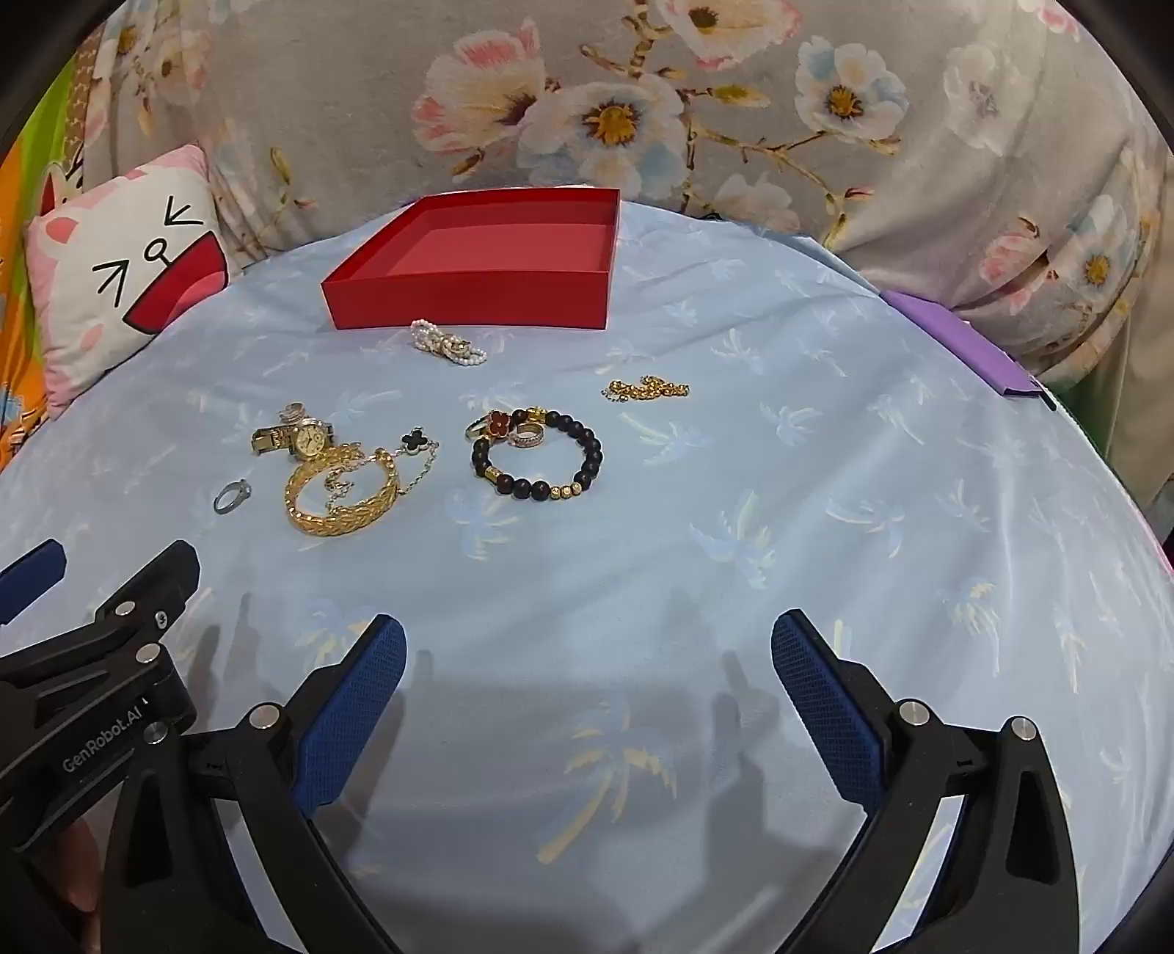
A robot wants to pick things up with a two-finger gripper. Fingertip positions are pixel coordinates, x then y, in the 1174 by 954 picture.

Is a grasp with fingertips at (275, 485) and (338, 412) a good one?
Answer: Yes

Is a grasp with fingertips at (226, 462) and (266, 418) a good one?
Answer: No

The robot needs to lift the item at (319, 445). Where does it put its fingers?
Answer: [[272, 470], [329, 418]]

